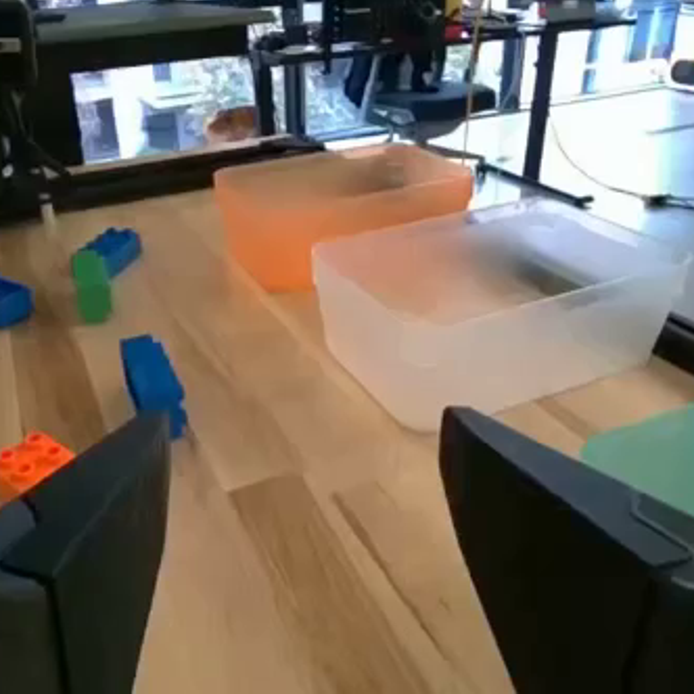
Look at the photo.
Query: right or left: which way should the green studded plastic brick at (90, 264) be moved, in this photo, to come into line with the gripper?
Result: right
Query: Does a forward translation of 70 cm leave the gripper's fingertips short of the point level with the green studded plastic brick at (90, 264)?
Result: no
